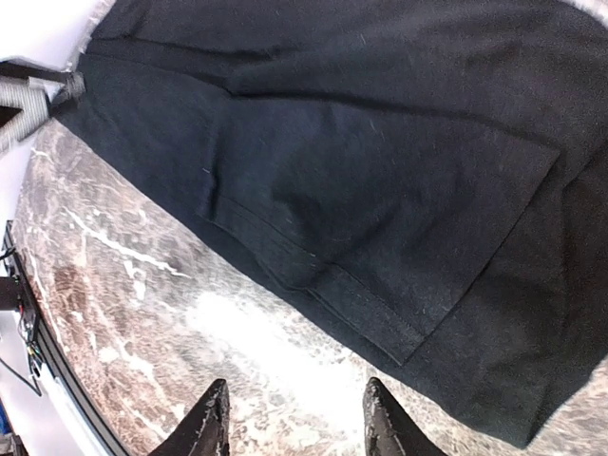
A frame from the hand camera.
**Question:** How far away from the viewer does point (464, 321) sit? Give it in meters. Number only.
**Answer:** 0.153

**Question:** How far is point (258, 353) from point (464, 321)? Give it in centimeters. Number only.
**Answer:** 13.8

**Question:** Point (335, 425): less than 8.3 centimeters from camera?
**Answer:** No.

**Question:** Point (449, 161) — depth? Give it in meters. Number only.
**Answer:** 0.160

